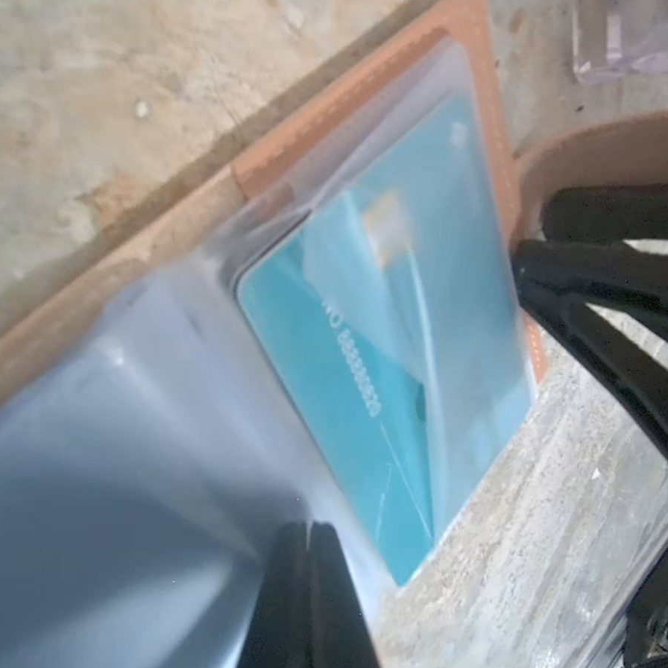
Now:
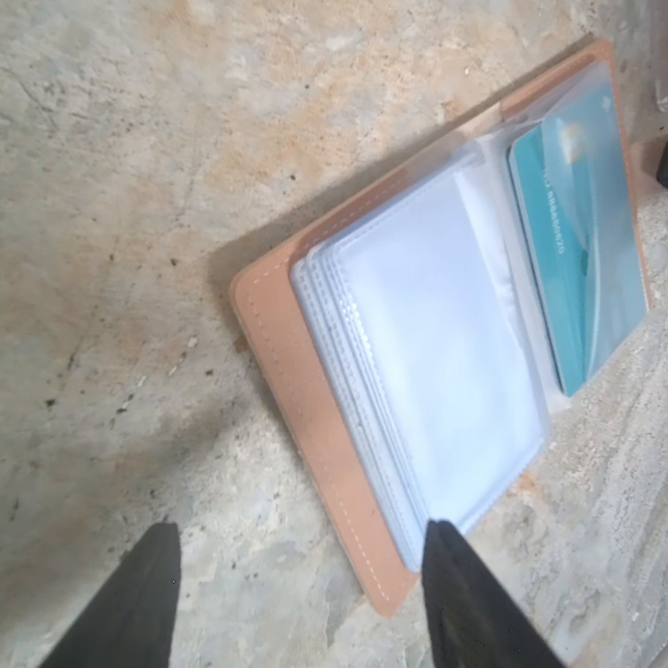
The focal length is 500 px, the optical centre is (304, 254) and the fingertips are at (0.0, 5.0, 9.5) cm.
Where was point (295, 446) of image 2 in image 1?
out of view
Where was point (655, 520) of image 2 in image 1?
[550, 577]
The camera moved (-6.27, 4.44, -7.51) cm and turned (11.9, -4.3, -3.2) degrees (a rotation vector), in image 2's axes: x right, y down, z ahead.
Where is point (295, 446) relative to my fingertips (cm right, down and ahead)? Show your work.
In image 1: out of view, so can't triangulate
Estimated depth ~ 12.3 cm
Right of the camera ~ -0.2 cm
Down from the camera ~ 4.4 cm
Offset = (right, down, depth) - fingertips = (-0.2, 4.4, 12.3) - (0.0, 5.0, 9.5) = (-0.2, -0.6, 2.8) cm
Between the fingers? no
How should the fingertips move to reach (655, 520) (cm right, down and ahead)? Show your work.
In image 1: (550, 577)
Lens distortion: small
With the camera's turn undone = (550, 577) rotated by (-11.9, 4.3, 3.2) degrees = (626, 790)
Parallax in y = 790 - 520 = 270 px
Pixels from centre = 790 - 254 = 536 px
Depth = (focal length * move down - pixels from centre * move ahead) / parallax = (500 * 4.44 - 536 * (-7.51)) / 270 = (2220 - (-4025.36)) / 270 = 6245.36 / 270 = 23.1 cm
Right of the camera ~ 16.3 cm
Down from the camera ~ 11.5 cm
Offset = (right, down, depth) - fingertips = (16.3, 11.5, 23.1) - (0.0, 5.0, 9.5) = (16.3, 6.5, 13.6) cm
Between the fingers? no
